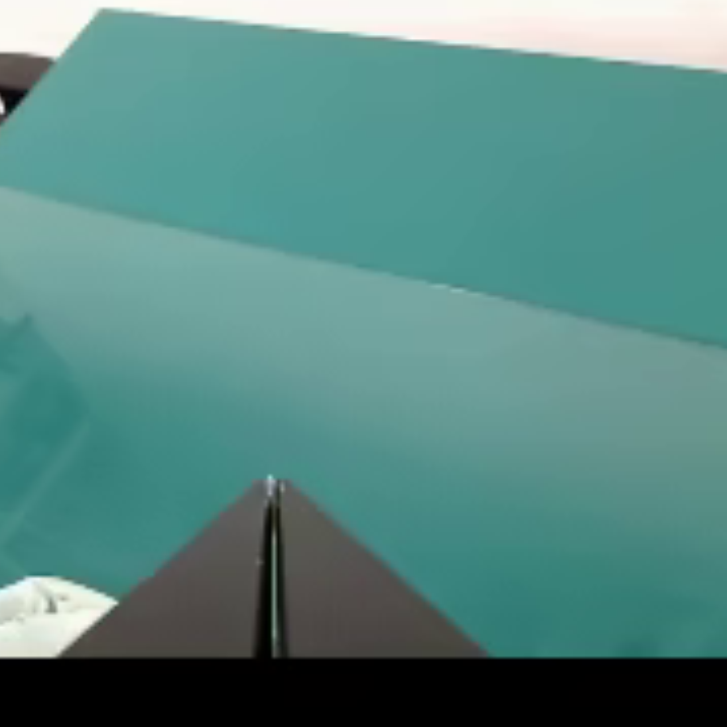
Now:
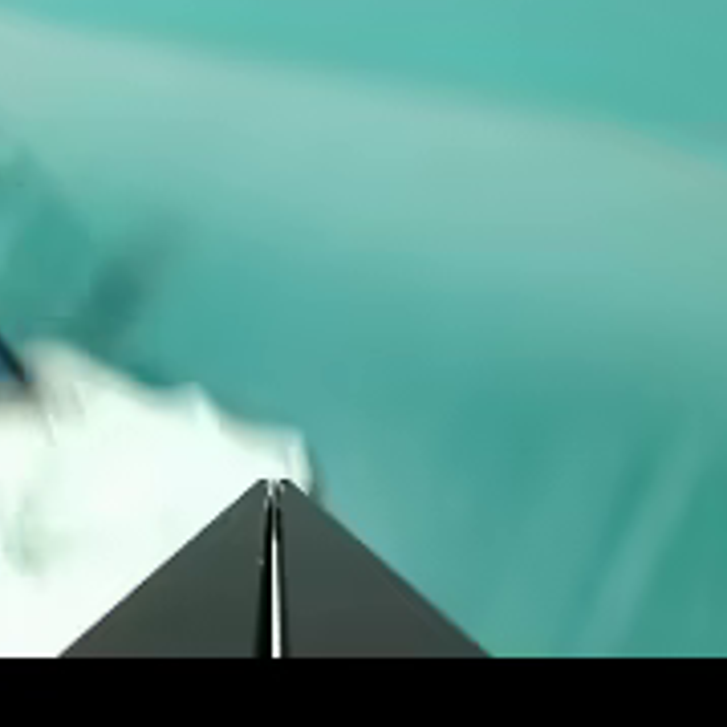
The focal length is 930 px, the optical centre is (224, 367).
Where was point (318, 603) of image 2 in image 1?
on the gripper
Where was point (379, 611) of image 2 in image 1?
on the gripper
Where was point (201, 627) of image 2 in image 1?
on the gripper
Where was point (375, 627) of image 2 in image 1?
on the gripper
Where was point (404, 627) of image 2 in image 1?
on the gripper
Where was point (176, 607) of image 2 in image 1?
on the gripper
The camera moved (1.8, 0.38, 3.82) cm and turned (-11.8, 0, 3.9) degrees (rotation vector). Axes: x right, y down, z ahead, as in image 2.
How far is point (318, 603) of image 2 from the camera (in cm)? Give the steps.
In image 1: it moves with the camera, so can't triangulate
Depth: about 11.7 cm
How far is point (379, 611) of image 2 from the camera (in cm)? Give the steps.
In image 1: it moves with the camera, so can't triangulate
Depth: about 11.4 cm
